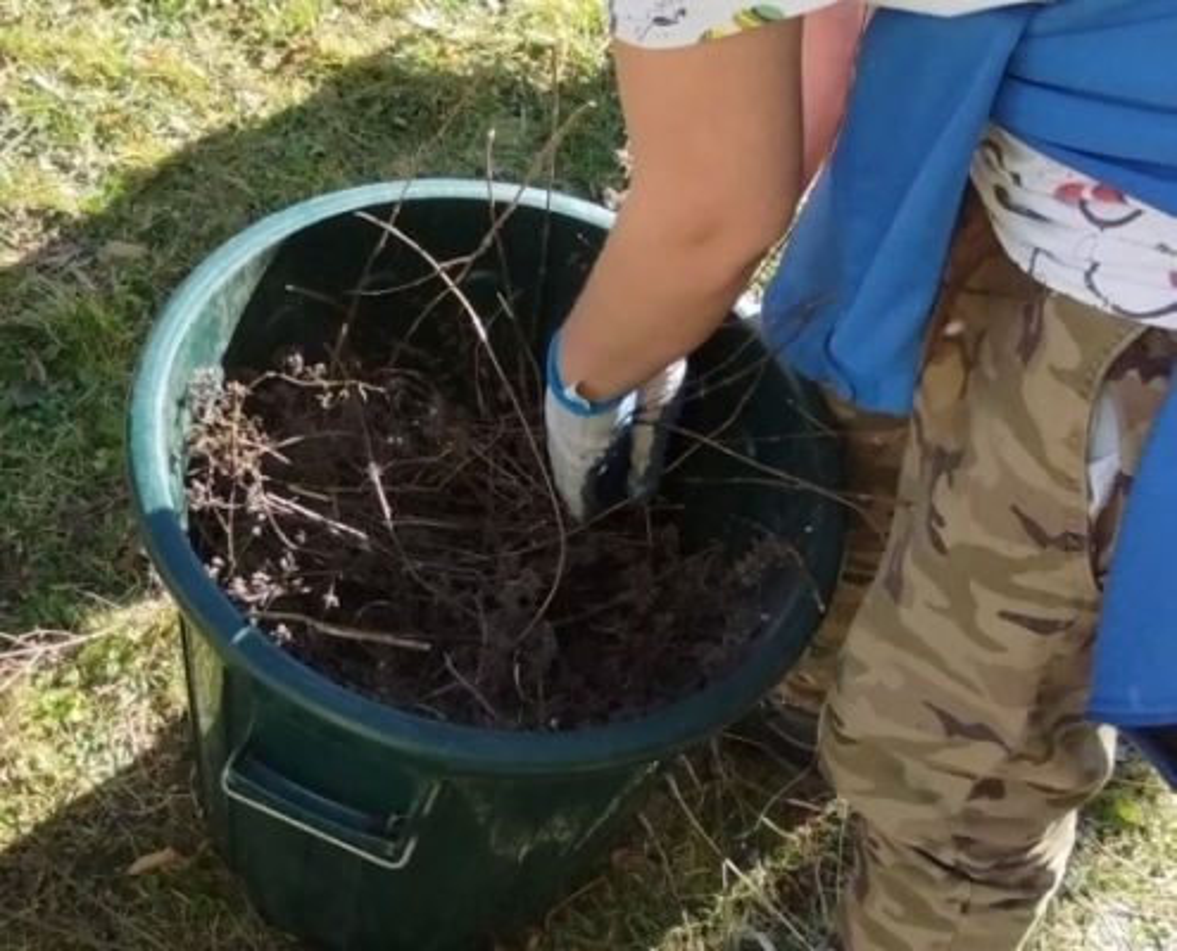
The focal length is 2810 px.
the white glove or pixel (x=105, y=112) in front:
white glove
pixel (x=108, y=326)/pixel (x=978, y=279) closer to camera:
pixel (x=978, y=279)
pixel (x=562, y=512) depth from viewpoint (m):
1.88
